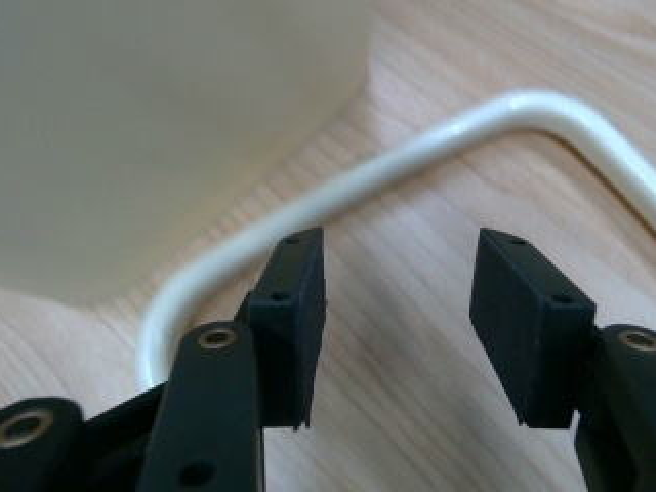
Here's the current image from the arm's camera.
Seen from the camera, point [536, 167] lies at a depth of 148 millimeters.
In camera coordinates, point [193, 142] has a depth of 160 millimeters.
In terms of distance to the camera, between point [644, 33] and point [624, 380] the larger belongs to point [644, 33].
